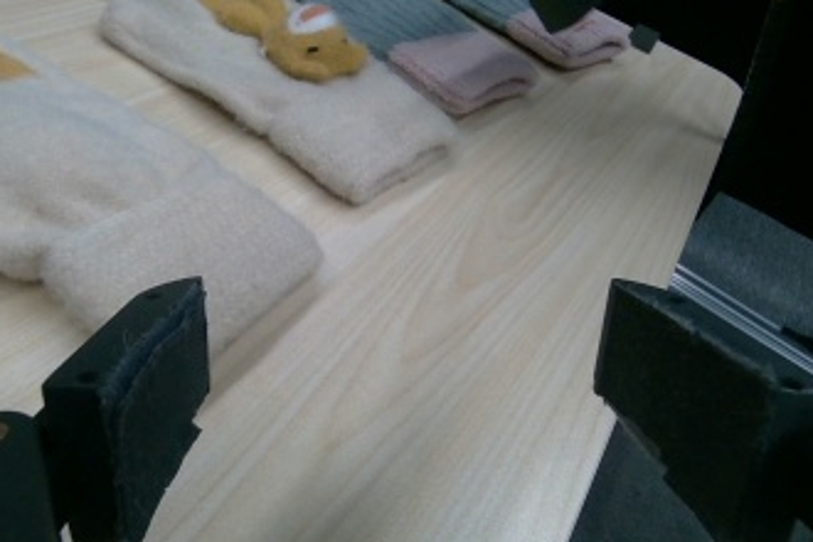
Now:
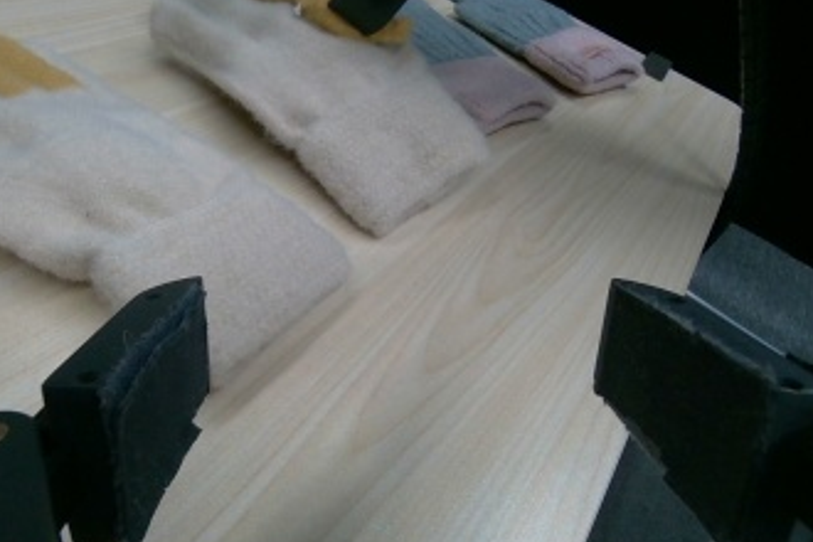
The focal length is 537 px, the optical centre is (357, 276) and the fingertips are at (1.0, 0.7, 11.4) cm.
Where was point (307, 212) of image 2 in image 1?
[275, 198]
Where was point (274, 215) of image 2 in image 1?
[240, 204]
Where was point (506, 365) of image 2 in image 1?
[487, 352]
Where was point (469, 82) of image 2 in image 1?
[446, 59]
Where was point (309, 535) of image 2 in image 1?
[279, 539]
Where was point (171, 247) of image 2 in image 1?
[128, 241]
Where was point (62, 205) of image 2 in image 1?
[10, 200]
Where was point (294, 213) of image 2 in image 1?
[261, 201]
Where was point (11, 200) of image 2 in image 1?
out of view
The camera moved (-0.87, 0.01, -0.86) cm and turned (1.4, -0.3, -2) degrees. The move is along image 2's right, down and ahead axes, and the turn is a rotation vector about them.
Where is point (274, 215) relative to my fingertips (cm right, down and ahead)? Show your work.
In image 1: (240, 204)
Lens distortion: small
Without the rotation = (240, 204) rotated by (-1.4, 0.3, 2) degrees = (246, 213)
Parallax in x = 246 − 274 = -28 px
Pixels from centre = 246 − 357 = -111 px
Depth = (focal length × move right − pixels from centre × move ahead) ÷ parallax = (537 × (-0.87) − (-111) × (-0.86)) ÷ (-28) = (-467.19 − 95.46) ÷ (-28) = -562.65 ÷ (-28) = 20.1 cm
Right of the camera = (x − centre x) × depth ÷ focal length = (274 − 357) × 20.1 ÷ 537 = -3.1 cm
Down from the camera = (y − centre y) × depth ÷ focal length = (215 − 276) × 20.1 ÷ 537 = -2.3 cm
Offset = (right, down, depth) − fingertips = (-3.1, -2.3, 20.1) − (1.0, 0.7, 11.4) = (-4.1, -3.0, 8.7) cm
If I closed now, would that point be between the fingertips? no
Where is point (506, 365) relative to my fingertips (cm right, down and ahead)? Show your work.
In image 1: (487, 352)
Lens distortion: small
Without the rotation = (487, 352) rotated by (-1.4, 0.3, 2) degrees = (488, 370)
Parallax in x = 488 − 506 = -18 px
Pixels from centre = 488 − 357 = 131 px
Depth = (focal length × move right − pixels from centre × move ahead) ÷ parallax = (537 × (-0.87) − 131 × (-0.86)) ÷ (-18) = (-467.19 − (-112.66)) ÷ (-18) = -354.53 ÷ (-18) = 19.7 cm
Right of the camera = (x − centre x) × depth ÷ focal length = (506 − 357) × 19.7 ÷ 537 = 5.5 cm
Down from the camera = (y − centre y) × depth ÷ focal length = (365 − 276) × 19.7 ÷ 537 = 3.3 cm
Offset = (right, down, depth) − fingertips = (5.5, 3.3, 19.7) − (1.0, 0.7, 11.4) = (4.5, 2.6, 8.3) cm
If I closed now, would that point be between the fingertips? no
